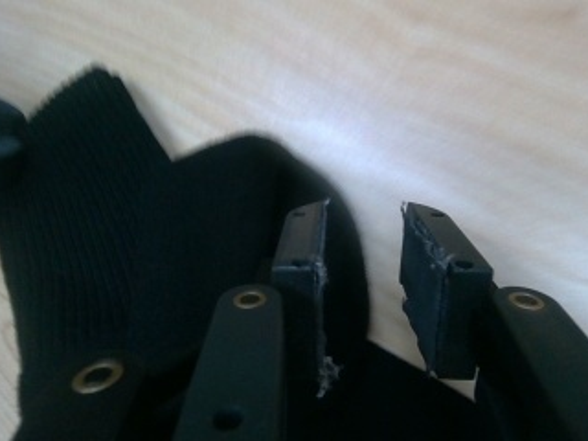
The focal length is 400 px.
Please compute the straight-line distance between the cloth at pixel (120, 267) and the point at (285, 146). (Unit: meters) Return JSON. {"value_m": 0.074}
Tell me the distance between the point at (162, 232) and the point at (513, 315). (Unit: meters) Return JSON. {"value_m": 0.113}
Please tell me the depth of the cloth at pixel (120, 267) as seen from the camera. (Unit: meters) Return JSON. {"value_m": 0.141}
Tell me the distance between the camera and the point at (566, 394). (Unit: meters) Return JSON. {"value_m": 0.048}
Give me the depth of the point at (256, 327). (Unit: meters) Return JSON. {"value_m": 0.065}
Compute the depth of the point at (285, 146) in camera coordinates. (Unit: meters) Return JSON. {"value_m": 0.159}
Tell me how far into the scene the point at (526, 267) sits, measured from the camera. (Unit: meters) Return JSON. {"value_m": 0.126}
